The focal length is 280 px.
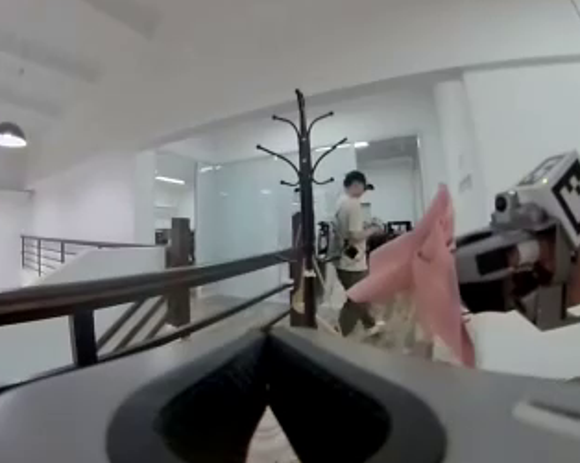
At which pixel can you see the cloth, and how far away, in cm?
(427, 281), 22.1 cm

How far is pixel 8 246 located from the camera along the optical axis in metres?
4.524

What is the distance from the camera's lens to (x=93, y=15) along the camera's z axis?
2.150 m

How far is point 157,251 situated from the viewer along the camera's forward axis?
258.1 centimetres

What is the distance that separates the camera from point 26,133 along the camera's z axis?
389.8 cm

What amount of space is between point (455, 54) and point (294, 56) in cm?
120.1

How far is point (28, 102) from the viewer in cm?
317.5

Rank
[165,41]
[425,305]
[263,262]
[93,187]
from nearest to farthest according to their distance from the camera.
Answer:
[425,305], [263,262], [165,41], [93,187]

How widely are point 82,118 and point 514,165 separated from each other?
527.3 centimetres

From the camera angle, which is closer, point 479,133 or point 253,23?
point 479,133

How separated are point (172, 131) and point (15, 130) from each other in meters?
2.112

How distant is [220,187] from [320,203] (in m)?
1.795

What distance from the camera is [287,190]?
4.137 meters

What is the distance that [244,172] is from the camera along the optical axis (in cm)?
444.8

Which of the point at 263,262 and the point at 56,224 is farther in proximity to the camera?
the point at 56,224

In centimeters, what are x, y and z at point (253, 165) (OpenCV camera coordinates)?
(-57.3, -107.1, 437.0)

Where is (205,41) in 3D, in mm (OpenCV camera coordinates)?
(-835, -1943, 2371)

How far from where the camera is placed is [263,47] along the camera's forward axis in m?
2.102
